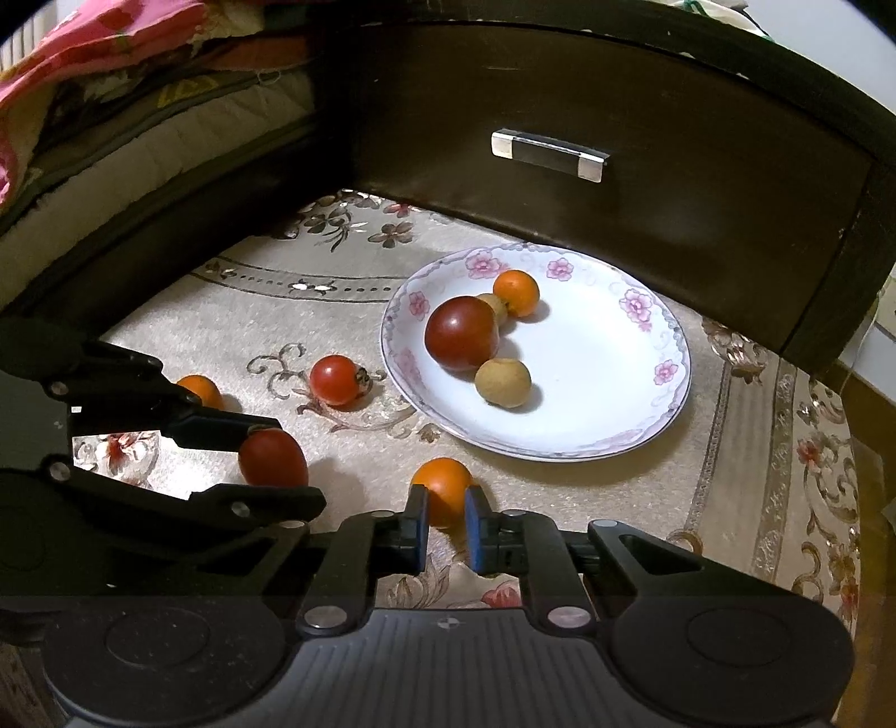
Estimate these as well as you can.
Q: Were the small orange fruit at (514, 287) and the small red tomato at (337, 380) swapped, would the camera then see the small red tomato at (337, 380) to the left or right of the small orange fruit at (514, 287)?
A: right
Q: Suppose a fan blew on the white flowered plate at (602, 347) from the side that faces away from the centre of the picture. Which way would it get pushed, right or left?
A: left
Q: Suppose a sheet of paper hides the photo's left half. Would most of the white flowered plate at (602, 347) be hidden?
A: no
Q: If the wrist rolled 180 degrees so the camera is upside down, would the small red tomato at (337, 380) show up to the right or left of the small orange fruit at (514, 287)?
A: right
